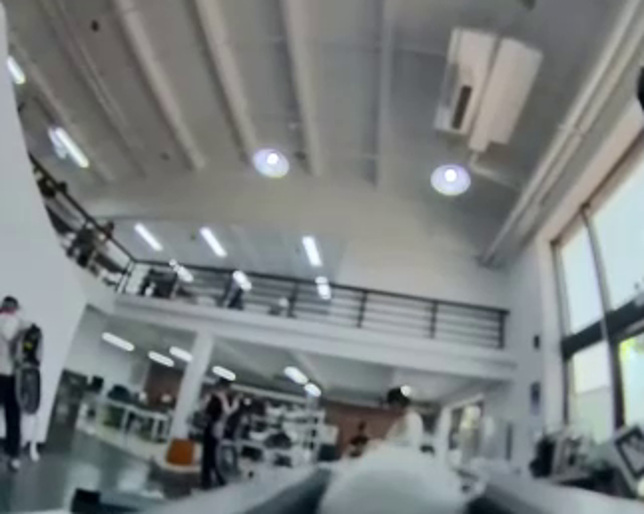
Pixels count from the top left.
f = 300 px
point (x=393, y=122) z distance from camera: 509.5 cm
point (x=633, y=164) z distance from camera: 233.1 cm
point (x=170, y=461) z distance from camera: 355.2 cm
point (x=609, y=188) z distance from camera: 270.4 cm
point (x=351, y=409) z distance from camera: 807.5 cm
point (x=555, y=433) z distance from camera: 216.6 cm
